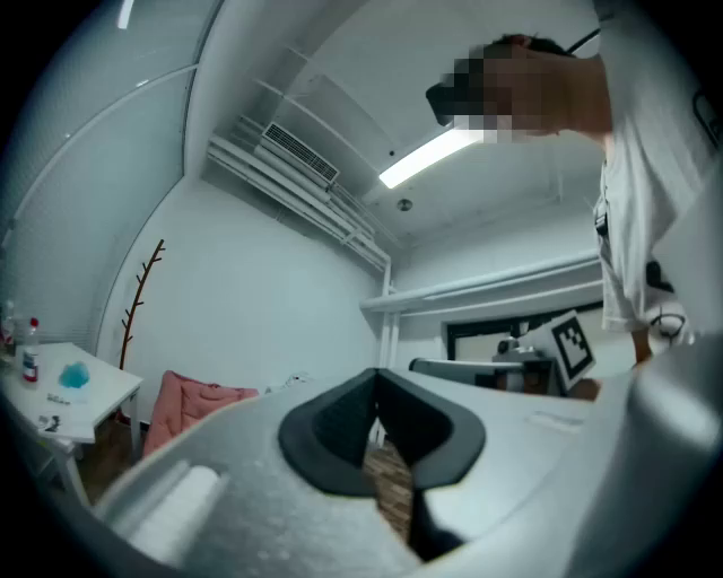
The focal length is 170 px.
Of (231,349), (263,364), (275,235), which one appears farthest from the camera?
(275,235)

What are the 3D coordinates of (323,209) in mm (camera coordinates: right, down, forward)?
(-529, -954, 1907)

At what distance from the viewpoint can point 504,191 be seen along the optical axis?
1.73 meters

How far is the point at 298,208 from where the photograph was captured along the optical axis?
187.3 cm

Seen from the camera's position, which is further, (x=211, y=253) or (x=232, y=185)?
(x=232, y=185)

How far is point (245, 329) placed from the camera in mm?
1523

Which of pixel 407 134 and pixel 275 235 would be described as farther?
pixel 275 235

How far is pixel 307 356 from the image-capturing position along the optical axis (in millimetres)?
1956

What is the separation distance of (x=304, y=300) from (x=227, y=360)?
3.604 feet

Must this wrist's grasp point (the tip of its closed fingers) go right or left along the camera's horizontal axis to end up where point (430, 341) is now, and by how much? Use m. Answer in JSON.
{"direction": "right", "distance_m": 0.870}

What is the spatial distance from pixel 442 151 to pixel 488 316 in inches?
73.34

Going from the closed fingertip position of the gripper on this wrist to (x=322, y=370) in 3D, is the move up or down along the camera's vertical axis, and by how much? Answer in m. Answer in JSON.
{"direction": "down", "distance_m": 1.018}

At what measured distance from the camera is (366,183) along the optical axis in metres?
2.17

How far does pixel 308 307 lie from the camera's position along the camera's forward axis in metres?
2.11

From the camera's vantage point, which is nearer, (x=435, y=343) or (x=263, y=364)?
(x=263, y=364)

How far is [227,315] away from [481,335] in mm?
2989

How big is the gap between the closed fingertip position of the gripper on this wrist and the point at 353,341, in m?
2.52

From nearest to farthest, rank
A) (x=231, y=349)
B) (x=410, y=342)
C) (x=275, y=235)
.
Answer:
1. (x=231, y=349)
2. (x=275, y=235)
3. (x=410, y=342)

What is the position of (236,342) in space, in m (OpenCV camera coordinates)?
(-1.318, 0.546, 1.427)

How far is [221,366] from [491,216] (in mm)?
3715

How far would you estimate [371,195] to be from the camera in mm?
2166

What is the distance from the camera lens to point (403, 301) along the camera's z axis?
2.18 m

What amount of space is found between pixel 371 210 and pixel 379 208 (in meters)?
0.14

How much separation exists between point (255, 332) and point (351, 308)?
140.4 centimetres

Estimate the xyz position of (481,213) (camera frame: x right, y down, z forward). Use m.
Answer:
(1.689, -1.109, 2.134)

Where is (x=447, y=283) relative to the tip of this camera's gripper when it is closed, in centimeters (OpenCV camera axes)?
(86.8, -10.4, 165.3)

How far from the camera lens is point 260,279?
1.73 metres
